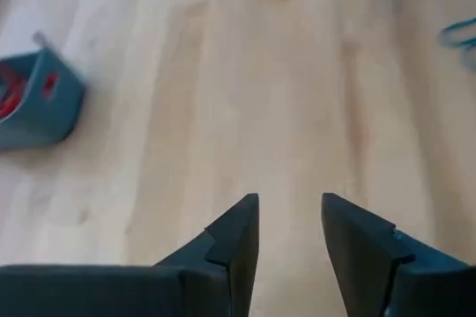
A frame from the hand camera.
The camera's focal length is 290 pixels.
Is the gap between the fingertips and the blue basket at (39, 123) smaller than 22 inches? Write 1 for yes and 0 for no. 1
